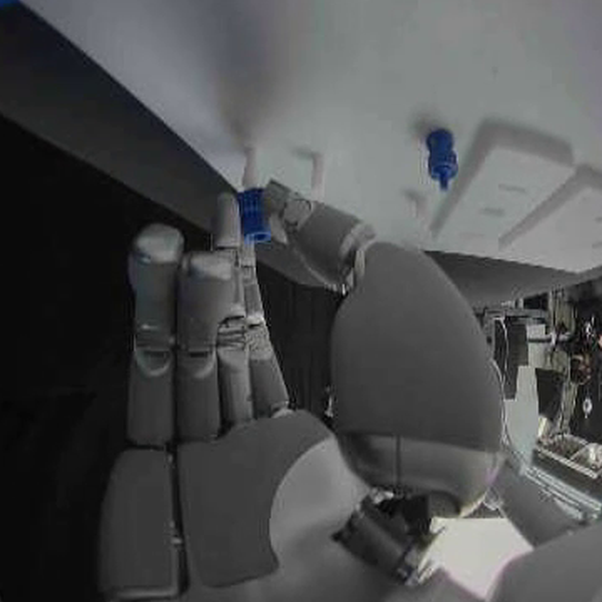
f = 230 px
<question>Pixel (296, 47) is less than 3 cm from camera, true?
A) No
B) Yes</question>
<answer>A)</answer>
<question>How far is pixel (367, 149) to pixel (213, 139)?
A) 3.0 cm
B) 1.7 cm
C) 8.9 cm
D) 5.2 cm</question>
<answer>C)</answer>
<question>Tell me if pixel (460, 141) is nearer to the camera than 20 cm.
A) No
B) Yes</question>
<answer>B)</answer>
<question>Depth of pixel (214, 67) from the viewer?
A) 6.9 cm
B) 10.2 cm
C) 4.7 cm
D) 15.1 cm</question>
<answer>A)</answer>
